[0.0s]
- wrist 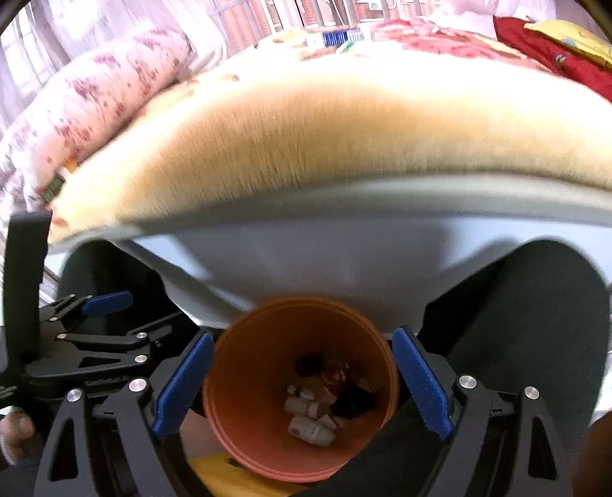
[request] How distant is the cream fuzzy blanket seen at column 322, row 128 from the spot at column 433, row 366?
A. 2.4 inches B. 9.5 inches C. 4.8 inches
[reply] C
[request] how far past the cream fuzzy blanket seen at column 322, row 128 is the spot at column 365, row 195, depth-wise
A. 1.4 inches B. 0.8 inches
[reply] A
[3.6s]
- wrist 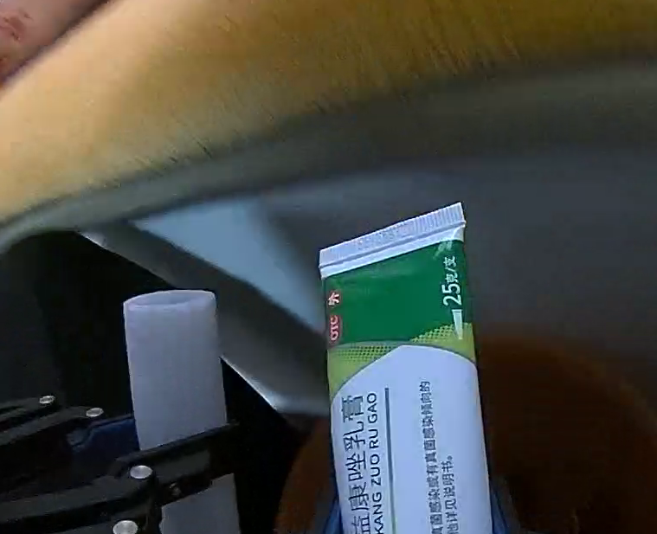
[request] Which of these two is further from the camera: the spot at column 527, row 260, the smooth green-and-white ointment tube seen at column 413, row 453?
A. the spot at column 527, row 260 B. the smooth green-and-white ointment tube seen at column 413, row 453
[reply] A
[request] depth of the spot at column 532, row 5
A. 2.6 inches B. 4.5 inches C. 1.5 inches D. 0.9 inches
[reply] B
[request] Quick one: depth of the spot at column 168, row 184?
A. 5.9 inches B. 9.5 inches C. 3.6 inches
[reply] B
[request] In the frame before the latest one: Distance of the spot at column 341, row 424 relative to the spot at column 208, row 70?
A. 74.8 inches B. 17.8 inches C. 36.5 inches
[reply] C
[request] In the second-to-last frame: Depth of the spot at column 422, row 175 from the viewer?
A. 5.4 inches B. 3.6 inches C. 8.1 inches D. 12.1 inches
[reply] A
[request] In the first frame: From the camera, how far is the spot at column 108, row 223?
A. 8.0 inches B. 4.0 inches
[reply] A
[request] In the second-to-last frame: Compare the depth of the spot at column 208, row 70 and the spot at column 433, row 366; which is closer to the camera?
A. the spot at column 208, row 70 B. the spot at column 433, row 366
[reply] B
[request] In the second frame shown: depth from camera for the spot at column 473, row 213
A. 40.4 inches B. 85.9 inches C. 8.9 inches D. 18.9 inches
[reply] C
